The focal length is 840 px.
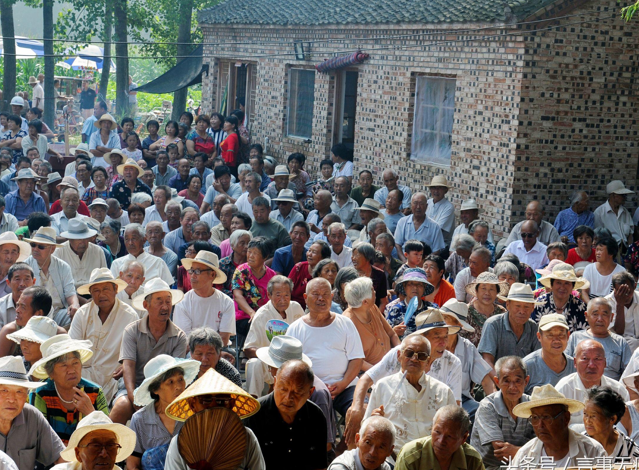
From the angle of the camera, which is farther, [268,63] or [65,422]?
[268,63]

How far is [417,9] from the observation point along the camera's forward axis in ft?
45.6

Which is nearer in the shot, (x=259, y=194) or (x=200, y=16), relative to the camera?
(x=259, y=194)

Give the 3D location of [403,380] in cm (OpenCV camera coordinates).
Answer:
(58, 99, 575)

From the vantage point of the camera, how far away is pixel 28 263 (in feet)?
27.5

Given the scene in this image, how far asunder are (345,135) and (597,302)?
10.5m

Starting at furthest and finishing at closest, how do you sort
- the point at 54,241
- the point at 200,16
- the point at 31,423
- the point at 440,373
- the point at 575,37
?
the point at 200,16
the point at 575,37
the point at 54,241
the point at 440,373
the point at 31,423

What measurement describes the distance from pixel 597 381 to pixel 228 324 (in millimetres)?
3311

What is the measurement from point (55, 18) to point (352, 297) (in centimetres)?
6804

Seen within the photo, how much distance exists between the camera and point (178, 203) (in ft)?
36.0

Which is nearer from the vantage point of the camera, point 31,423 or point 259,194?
point 31,423

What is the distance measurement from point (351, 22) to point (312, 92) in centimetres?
252

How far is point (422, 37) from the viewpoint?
13562 mm

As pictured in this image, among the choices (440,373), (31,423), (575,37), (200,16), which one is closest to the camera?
(31,423)

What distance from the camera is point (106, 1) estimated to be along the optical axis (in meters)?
24.3

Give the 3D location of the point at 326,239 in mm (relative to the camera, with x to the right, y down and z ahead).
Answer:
(81, 50, 10258)

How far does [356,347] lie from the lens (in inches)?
272

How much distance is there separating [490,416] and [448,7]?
8853 millimetres

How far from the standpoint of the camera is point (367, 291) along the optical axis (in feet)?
23.7

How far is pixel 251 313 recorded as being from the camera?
27.9 ft

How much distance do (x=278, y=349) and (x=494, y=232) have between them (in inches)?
260

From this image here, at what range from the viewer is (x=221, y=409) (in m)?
3.94

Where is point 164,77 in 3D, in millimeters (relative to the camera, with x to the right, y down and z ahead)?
(-4233, -4310, 22891)
